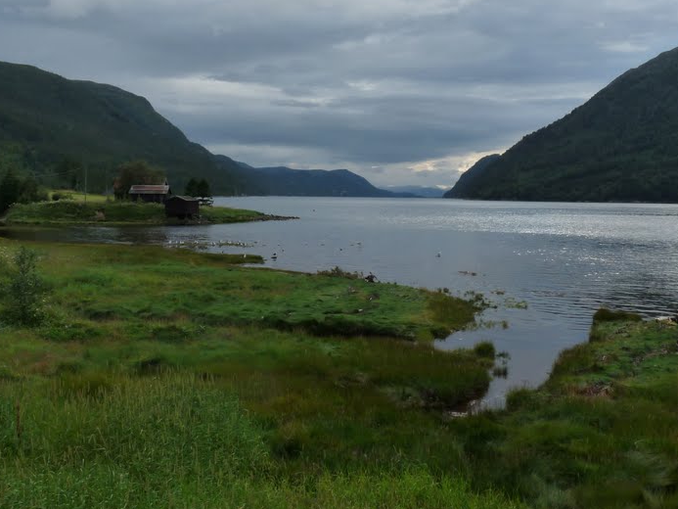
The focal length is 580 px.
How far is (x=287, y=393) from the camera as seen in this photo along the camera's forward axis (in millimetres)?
17460

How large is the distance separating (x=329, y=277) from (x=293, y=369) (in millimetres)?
27255

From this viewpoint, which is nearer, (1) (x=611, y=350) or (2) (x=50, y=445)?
(2) (x=50, y=445)

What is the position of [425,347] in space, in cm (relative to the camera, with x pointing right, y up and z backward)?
(412, -436, -2769)

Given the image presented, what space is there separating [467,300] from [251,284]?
52.4ft

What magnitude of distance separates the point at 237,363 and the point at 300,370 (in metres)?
2.30

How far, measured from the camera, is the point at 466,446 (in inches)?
572

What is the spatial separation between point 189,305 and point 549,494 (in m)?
24.8

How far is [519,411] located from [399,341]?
11341 mm

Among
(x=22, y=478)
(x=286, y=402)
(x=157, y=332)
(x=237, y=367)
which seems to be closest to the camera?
(x=22, y=478)

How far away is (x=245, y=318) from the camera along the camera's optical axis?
101 feet

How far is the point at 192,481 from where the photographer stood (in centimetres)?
989

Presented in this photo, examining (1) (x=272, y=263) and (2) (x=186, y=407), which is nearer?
(2) (x=186, y=407)

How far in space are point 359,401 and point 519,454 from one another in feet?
16.2

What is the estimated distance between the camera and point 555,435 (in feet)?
49.0

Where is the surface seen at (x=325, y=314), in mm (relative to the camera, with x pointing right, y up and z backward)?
(-696, -3293, -32525)

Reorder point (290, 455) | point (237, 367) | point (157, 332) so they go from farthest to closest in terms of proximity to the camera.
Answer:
point (157, 332), point (237, 367), point (290, 455)

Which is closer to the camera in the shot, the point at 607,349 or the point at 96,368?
the point at 96,368

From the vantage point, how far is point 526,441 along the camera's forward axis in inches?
579

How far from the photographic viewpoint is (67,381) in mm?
16532

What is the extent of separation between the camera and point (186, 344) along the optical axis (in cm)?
2416

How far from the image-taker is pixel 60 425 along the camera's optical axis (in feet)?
38.5

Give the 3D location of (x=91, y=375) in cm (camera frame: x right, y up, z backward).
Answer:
(-700, -341, -1741)
